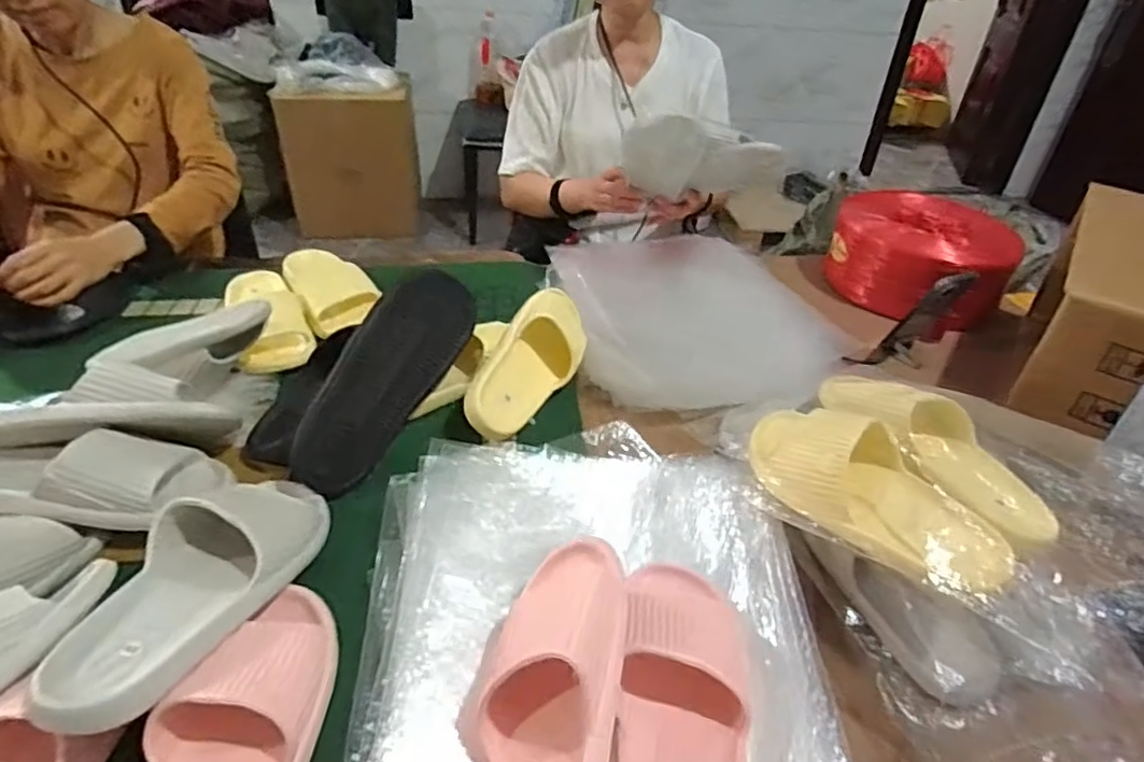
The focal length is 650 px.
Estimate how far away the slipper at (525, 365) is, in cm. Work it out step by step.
Opposite edges: (576, 308), (474, 430)
True size parallel to the image plane ≈ 20.0 cm
Size in pixels = √((576 - 474)² + (430 - 308)²) = 159 px
Distance from the camera = focal length · true size / size in pixels = 650 · 20.0 / 159 = 81.8 cm
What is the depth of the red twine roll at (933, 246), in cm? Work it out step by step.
Opposite edges: (835, 219), (1004, 292)
True size parallel to the image plane ≈ 30.8 cm
Size in pixels = √((1004 - 835)² + (292 - 219)²) = 184 px
Distance from the camera = focal length · true size / size in pixels = 650 · 30.8 / 184 = 108.8 cm
